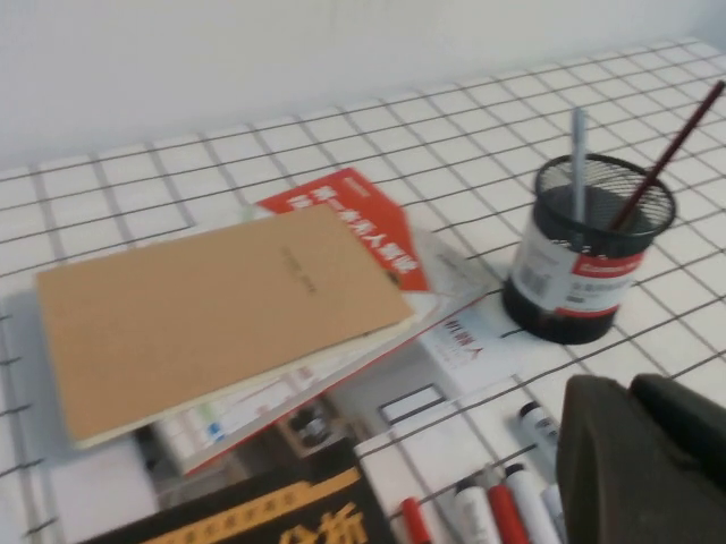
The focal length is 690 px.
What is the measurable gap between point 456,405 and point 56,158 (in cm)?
39.6

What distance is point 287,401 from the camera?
393 millimetres

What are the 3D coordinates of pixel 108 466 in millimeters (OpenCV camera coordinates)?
(-132, 99, 368)

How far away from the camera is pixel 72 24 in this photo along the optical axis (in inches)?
20.55

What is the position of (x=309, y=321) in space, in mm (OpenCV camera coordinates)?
(-29, 26, 423)

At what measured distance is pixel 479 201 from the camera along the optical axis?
0.574 metres

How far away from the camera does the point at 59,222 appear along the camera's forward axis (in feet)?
1.685

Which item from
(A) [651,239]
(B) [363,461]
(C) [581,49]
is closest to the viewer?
(B) [363,461]

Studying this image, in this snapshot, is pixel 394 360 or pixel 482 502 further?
pixel 394 360

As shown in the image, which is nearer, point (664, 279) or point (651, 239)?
point (651, 239)

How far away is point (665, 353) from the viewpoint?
18.14 inches

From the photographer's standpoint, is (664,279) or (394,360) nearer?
(394,360)

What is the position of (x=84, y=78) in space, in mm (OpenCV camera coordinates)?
(-217, -162, 555)

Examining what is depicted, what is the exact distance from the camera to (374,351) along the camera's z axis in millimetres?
427

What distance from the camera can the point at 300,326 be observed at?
418mm

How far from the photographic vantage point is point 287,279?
44.8 cm

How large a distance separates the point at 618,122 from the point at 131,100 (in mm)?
468

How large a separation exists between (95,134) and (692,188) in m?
0.522

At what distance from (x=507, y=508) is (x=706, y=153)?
1.534ft

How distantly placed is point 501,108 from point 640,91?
0.173 m

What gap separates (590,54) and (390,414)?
58.8 centimetres

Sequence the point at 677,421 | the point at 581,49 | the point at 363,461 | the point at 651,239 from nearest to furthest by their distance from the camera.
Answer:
1. the point at 677,421
2. the point at 363,461
3. the point at 651,239
4. the point at 581,49

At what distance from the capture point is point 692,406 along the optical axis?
0.325ft
